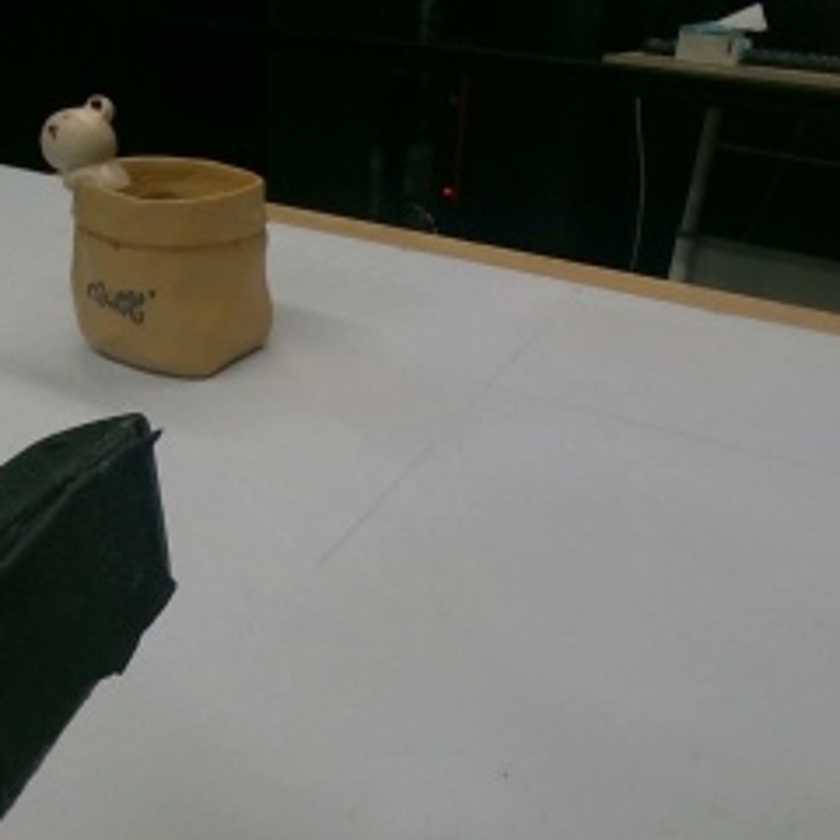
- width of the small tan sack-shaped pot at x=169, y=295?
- 3.1 in
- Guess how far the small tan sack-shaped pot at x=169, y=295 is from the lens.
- 12.0 in
